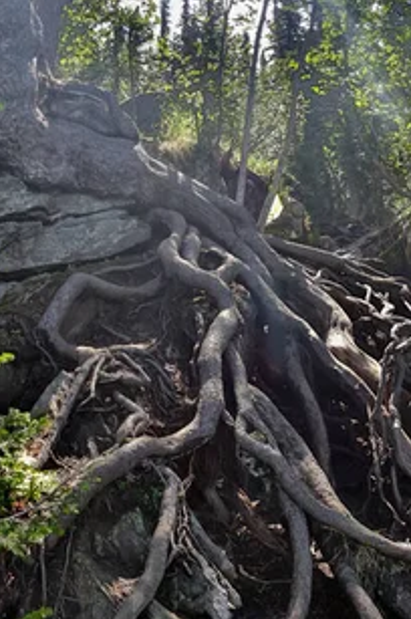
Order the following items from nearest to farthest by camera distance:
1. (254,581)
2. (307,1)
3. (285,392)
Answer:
(254,581) → (285,392) → (307,1)

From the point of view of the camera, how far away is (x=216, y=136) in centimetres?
1521

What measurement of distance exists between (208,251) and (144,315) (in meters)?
1.15

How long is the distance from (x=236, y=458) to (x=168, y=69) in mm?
12426

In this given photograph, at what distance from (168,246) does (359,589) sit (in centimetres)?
357

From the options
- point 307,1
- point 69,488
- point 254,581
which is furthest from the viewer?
point 307,1

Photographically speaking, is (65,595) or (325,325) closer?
(65,595)

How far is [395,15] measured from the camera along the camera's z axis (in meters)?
14.8

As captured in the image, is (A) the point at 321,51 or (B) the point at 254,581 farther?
(A) the point at 321,51

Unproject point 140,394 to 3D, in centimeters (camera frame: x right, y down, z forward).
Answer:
(-50, 65, 624)

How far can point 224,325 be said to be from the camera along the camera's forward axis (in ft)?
21.8

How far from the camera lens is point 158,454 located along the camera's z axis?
5.47 m

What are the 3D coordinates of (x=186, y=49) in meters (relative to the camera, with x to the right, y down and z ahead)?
(-0.42, -5.74, 17.39)

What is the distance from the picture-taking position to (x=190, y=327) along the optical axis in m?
7.10

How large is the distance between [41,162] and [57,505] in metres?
4.74

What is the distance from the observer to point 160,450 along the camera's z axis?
5463mm

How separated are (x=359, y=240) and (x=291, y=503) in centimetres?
988

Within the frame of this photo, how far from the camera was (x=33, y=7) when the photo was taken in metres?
9.26

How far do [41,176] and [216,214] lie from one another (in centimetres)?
185

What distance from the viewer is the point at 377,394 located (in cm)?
674

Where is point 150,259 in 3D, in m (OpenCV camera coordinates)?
(-0.52, -0.48, 7.62)

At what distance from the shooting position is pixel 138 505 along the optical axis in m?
5.42

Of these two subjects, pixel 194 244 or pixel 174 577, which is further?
pixel 194 244
